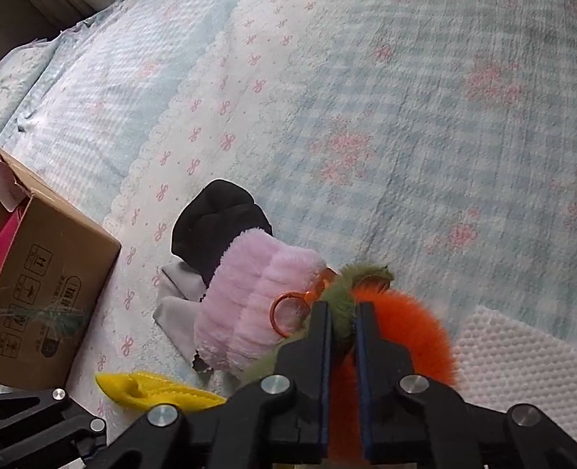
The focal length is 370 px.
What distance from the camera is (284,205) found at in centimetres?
24.1

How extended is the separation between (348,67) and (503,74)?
0.404 ft

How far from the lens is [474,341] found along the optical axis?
0.498ft

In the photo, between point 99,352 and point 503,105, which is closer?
point 503,105

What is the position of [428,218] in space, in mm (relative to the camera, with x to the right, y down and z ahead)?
(77, -8, 191)

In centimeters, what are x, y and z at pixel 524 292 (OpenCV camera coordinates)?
(11.4, 3.0, 15.0)

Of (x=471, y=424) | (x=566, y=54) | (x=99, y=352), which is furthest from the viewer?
(x=99, y=352)

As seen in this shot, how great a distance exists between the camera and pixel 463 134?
0.201 meters

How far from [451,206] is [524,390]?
0.107m

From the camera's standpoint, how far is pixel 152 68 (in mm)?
440

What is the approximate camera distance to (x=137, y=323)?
0.261m

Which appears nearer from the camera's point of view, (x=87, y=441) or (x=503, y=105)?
(x=87, y=441)

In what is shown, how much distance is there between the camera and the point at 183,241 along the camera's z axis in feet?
0.765

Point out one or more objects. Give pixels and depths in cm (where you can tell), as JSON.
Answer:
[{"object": "orange pom-pom", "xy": [399, 320], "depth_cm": 12.4}, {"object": "bed", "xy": [458, 83], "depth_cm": 21.7}, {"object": "white tissue", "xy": [553, 368], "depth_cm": 12.5}, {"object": "pink fluffy band", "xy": [257, 302]}]

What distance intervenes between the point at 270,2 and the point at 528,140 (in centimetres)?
34.5

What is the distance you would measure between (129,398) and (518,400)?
0.156m

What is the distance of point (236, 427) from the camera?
0.067 metres

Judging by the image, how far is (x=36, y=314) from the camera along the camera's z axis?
9.74 inches
